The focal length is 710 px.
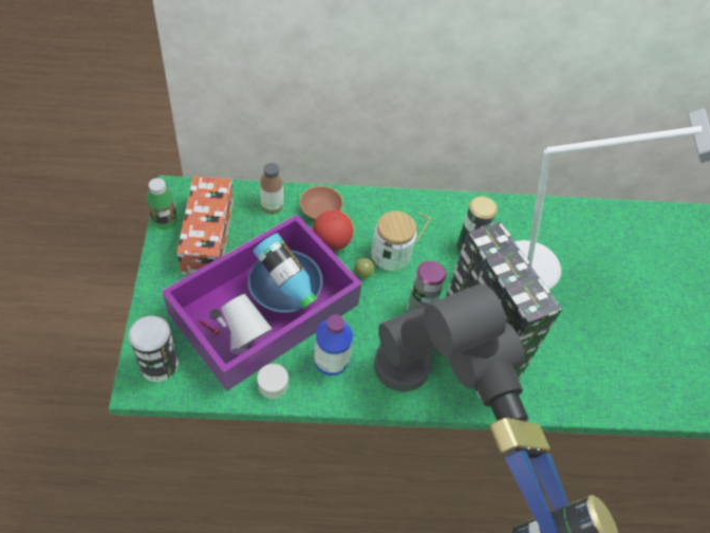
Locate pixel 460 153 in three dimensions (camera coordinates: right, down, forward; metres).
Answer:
(0.263, -0.282, 1.784)

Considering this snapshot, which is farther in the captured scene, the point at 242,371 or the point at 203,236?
the point at 203,236

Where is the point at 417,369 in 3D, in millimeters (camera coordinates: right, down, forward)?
(110, 181, 1248)

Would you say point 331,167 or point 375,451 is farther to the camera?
point 375,451

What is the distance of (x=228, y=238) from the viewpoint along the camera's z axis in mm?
1421

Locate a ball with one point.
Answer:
[363, 268]

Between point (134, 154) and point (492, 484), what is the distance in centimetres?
177.3

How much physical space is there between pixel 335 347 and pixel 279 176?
15.69 inches

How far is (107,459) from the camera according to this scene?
6.695 feet

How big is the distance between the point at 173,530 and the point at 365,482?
55.3cm

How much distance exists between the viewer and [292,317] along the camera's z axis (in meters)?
1.324

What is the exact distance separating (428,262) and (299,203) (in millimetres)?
359

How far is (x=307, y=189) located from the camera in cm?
147.9

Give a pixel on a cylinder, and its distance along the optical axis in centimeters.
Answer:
(273,381), 121.8 centimeters

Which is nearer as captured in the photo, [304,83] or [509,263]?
[509,263]

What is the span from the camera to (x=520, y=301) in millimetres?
1047

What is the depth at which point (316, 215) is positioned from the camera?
1469 mm

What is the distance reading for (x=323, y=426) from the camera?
2.155m

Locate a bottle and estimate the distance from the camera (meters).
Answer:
(285, 270), 1.256 meters

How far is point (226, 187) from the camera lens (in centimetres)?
140.5

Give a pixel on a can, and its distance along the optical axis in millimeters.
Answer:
(427,285), 1240 millimeters
